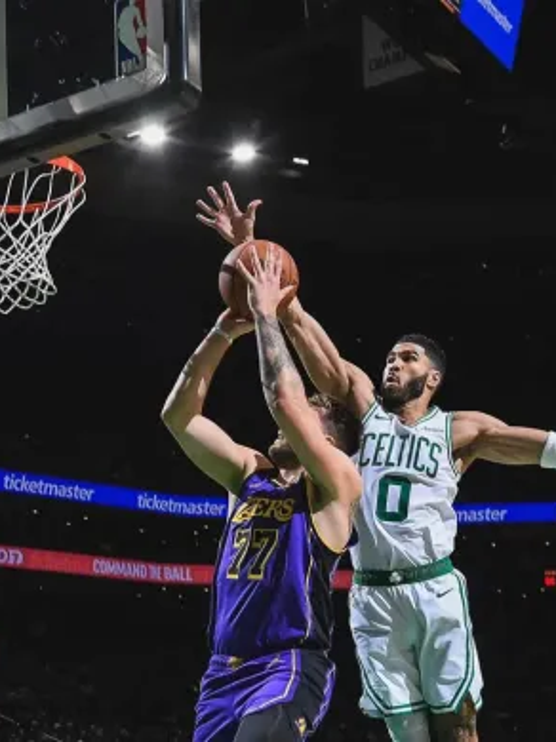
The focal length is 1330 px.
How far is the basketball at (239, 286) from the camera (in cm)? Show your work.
Edges: (222, 299), (290, 254)
Actual size ≈ 28.1 cm
Size in pixels = √((290 - 222)² + (299 - 254)²) = 82 px
Distance from the camera = focal length × actual size / size in pixels = 1330 × 28.1 / 82 = 455.8 cm
